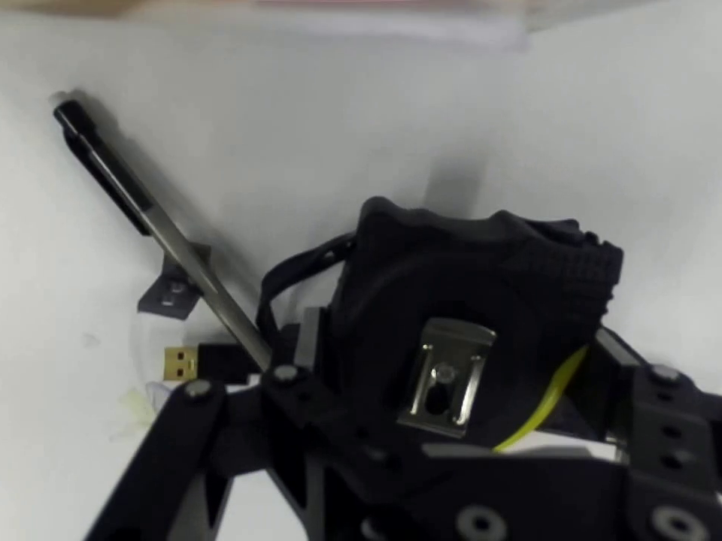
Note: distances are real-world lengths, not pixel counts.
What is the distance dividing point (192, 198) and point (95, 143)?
0.108 ft

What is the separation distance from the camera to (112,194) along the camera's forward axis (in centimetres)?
16.0

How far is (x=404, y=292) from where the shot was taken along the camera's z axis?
13.8 cm

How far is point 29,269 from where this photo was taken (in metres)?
0.175

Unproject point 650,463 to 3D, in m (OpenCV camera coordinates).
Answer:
(0.046, 0.031, 0.085)

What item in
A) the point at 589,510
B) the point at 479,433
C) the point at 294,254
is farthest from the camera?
the point at 294,254

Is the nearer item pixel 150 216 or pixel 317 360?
pixel 317 360

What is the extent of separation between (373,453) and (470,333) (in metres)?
0.062

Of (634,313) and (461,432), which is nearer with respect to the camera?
(461,432)

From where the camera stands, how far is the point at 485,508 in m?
0.073

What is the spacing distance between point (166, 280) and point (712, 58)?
0.187 meters

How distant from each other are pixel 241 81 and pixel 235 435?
0.106 metres

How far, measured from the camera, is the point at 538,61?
16.1cm

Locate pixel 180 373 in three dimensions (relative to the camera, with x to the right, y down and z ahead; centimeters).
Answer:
(-6.4, 3.6, 18.0)

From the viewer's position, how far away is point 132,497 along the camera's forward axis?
81mm

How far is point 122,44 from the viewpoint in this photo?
0.152 m

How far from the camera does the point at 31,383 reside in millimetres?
192

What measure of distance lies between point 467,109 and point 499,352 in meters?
0.077

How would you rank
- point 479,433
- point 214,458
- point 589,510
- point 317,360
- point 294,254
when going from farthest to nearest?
point 294,254 → point 479,433 → point 317,360 → point 214,458 → point 589,510

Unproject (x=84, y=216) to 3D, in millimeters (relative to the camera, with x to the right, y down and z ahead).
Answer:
(-94, -18, 170)

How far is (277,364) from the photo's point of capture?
0.126 m

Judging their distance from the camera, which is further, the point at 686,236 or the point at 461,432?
the point at 686,236

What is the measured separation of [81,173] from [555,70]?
0.155 m
